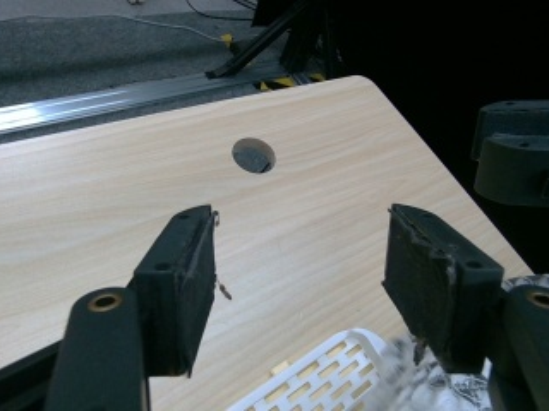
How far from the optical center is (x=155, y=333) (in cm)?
7.0

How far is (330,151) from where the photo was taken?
44.8 centimetres

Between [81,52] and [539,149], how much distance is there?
1408mm

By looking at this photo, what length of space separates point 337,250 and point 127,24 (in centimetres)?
134.7

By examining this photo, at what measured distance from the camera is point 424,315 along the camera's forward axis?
0.261ft

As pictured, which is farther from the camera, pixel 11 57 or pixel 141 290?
pixel 11 57

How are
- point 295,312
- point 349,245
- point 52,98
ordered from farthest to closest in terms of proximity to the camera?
point 52,98 > point 349,245 > point 295,312

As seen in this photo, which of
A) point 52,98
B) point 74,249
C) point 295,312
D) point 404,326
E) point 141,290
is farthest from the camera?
point 52,98

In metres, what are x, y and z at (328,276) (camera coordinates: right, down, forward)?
(0.052, 0.069, 0.359)

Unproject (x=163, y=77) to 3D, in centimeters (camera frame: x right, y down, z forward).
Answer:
(-38.3, -44.2, 128.4)

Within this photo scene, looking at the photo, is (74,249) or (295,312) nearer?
(74,249)

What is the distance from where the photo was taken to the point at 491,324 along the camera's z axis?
0.224 ft

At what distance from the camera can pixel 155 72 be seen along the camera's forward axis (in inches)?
50.48

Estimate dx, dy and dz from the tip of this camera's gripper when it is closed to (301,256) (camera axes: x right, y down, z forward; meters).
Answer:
(0.017, 0.042, 0.249)

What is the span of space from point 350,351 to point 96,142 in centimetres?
30.3

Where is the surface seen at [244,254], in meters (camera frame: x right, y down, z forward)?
(-0.028, 0.045, 0.345)

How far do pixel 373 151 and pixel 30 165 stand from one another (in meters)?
0.371

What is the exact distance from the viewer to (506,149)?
0.112 m

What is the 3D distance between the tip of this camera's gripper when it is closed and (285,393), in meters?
0.217

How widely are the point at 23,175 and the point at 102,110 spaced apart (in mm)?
902

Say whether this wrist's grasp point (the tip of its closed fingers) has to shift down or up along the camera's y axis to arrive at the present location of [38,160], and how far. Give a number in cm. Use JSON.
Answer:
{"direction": "up", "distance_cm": 4.8}

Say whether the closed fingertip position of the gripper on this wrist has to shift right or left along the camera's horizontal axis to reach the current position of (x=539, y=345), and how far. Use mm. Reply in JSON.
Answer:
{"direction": "right", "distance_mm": 29}

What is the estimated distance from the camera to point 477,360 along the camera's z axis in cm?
7.1

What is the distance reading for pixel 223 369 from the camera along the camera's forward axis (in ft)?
0.950

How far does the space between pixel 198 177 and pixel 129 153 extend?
70 mm

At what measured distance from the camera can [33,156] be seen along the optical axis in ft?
1.086

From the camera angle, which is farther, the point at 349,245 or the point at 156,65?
the point at 156,65
